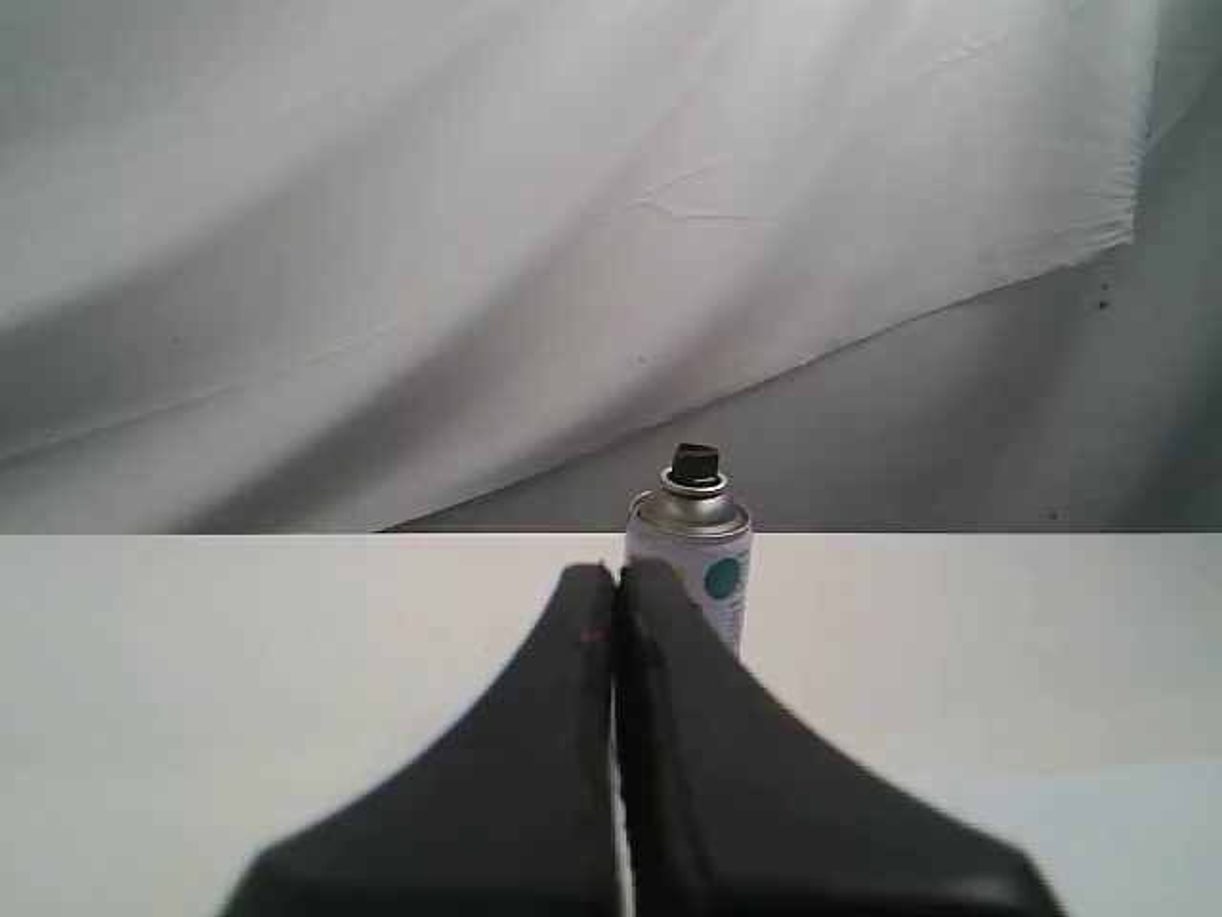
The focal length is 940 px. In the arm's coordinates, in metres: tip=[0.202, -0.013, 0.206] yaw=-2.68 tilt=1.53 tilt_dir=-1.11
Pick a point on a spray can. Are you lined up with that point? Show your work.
Spray can: pixel (697, 556)
Spot straight below the gripper: below the image
Offset right in the image ≈ 0.050 m
Offset up in the image ≈ 0.263 m
Image right, in the arm's axes = (cos(yaw), sin(yaw)) = (cos(-2.68), sin(-2.68)) = (-0.895, -0.445)
Image up, in the arm's axes = (-sin(yaw), cos(yaw)) = (0.445, -0.895)
Move = offset right × image right + offset up × image up = 0.050 × (-0.895, -0.445) + 0.263 × (0.445, -0.895) = (0.072, -0.258) m
Target = tip + move = (0.202, -0.013) + (0.072, -0.258) = (0.274, -0.271) m
Distance to move = √(0.072² + (-0.258)²) = 0.268 m
Lined up (within 0.02 m)? 0.268 ≥ 0.02, so no
